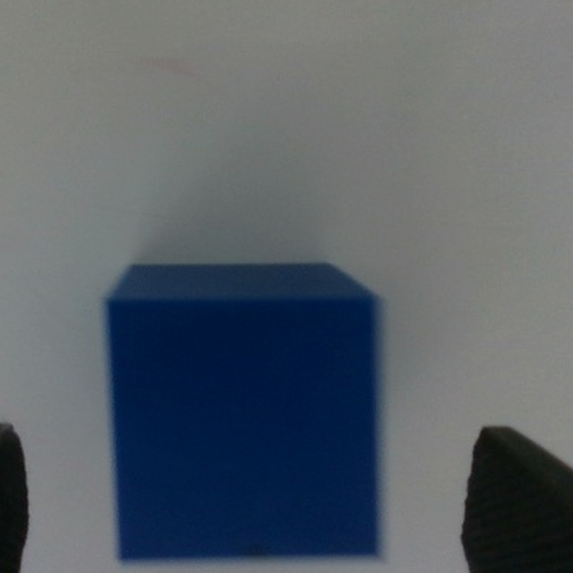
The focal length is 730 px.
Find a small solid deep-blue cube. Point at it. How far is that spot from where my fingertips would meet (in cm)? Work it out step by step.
Where the fingertips would meet: pixel (244, 483), depth ≈ 11.9 cm
Small solid deep-blue cube: pixel (244, 338), depth ≈ 12.9 cm
Ahead = object depth - fingertip depth = 12.9 - 11.9 = 1.0 cm
Right of the fingertips ≈ 0.1 cm
Down from the fingertips ≈ -2.3 cm
Distance = sqrt(ahead^2 + right^2 + down^2) = sqrt(1.0^2 + 0.1^2 + (-2.3)^2) = 2.5 cm
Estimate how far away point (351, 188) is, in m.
0.173
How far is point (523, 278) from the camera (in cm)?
17.6
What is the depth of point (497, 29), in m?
0.170
